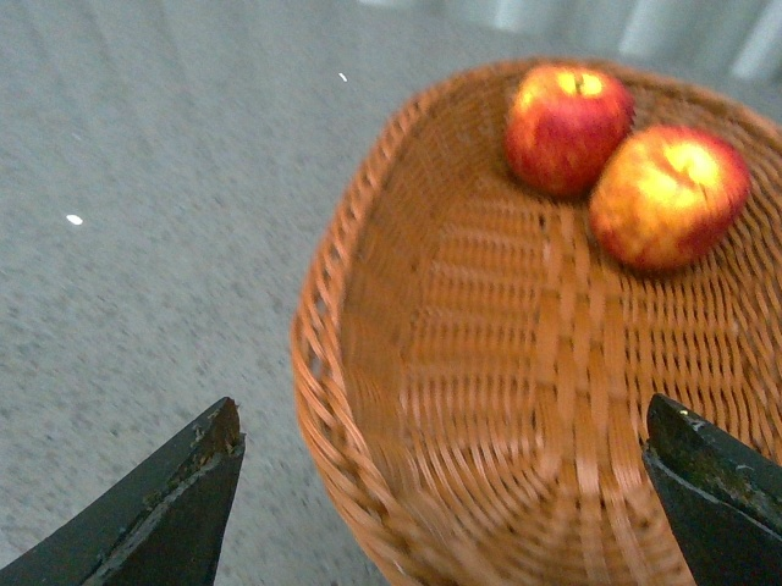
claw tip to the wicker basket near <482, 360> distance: 13.0 centimeters
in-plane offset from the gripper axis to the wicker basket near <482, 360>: Right by 3.4 centimeters / down by 6.9 centimeters
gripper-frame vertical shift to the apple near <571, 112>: Up by 2.7 centimeters
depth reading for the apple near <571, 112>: 25.7 centimeters
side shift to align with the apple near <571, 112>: Right by 8.7 centimeters
